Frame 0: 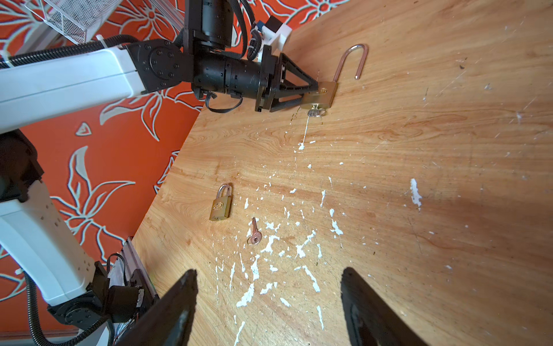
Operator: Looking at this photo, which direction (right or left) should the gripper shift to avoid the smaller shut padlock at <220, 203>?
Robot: right
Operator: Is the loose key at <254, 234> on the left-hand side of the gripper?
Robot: yes
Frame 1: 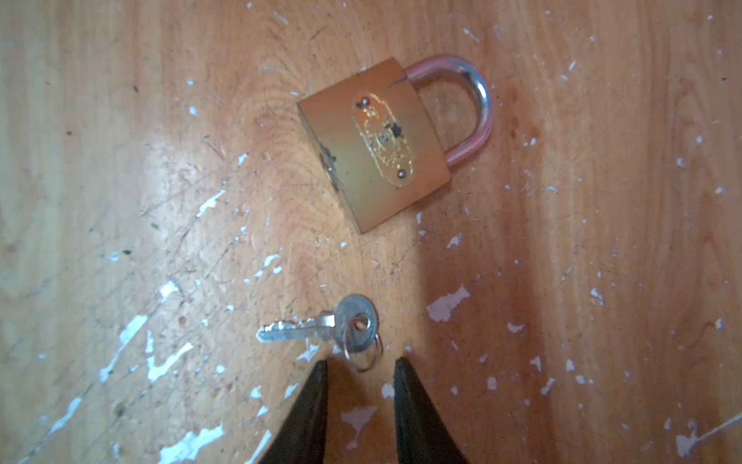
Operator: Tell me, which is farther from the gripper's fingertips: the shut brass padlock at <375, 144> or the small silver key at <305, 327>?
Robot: shut brass padlock
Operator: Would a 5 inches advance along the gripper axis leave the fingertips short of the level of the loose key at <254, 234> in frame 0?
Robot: yes
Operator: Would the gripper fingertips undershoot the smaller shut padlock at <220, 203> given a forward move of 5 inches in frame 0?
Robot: yes
